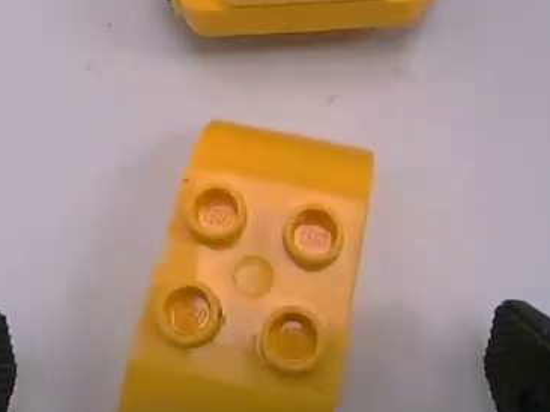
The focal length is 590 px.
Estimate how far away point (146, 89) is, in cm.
13.3
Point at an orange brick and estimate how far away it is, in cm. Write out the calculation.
Pixel: (250, 275)
Edges: (151, 286), (348, 328)
Size in the image = √((348 − 151)² + (328 − 286)²) = 201 px
Physical size ≈ 3.1 cm
Distance = focal length × physical size ÷ size in the image = 590 × 3.1 ÷ 201 = 9.1 cm
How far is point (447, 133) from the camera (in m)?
0.124
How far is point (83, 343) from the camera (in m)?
0.111
